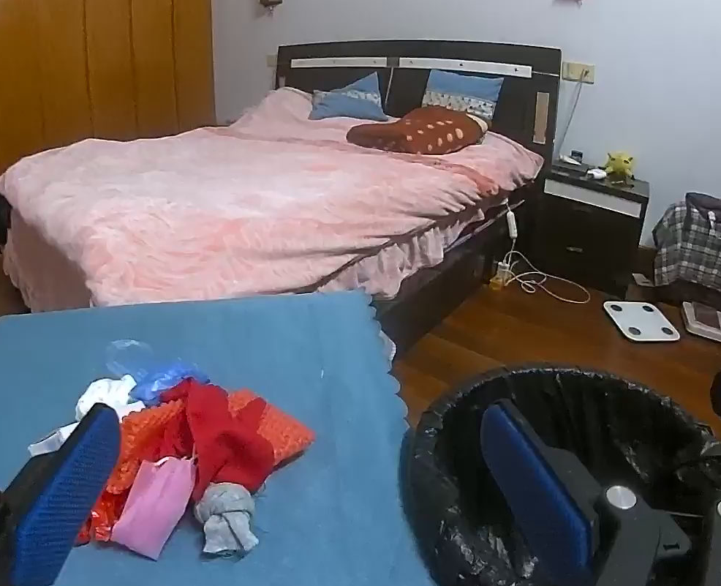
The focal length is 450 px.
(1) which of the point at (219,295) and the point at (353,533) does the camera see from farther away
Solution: point at (219,295)
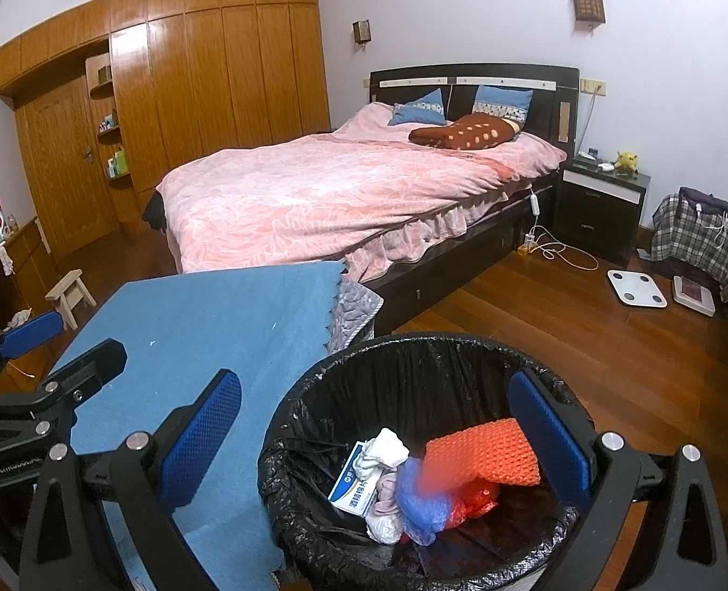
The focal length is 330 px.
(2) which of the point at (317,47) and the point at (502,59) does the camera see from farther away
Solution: point at (317,47)
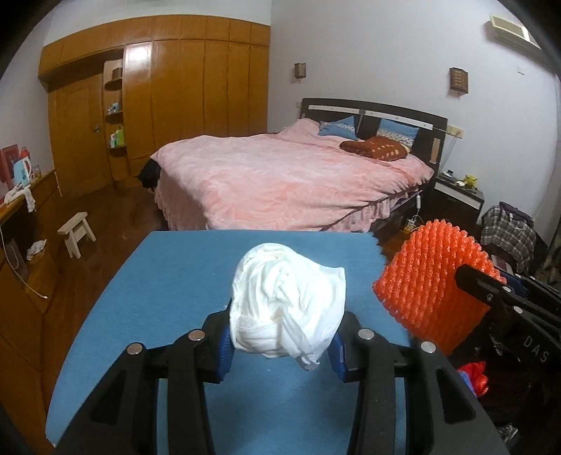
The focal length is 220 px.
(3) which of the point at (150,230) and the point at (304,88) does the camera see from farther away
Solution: point at (304,88)
